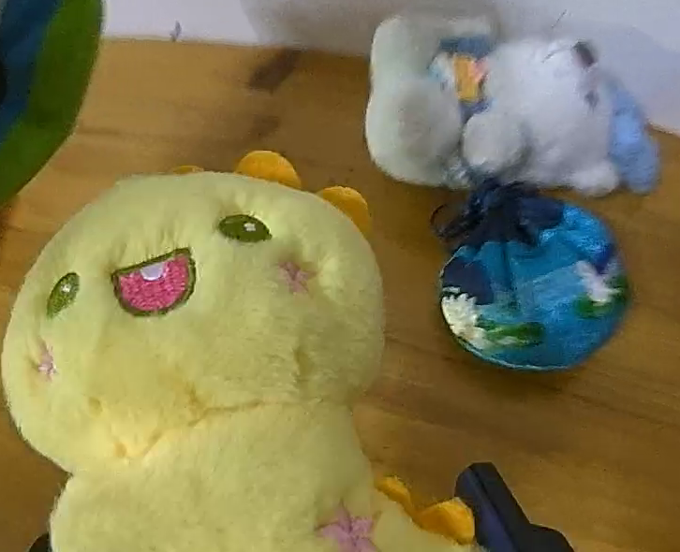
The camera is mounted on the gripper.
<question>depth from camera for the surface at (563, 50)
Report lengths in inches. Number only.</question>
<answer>9.2</answer>
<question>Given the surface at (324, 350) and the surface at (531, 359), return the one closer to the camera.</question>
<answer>surface at (324, 350)</answer>
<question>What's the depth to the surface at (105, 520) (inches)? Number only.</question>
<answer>3.0</answer>
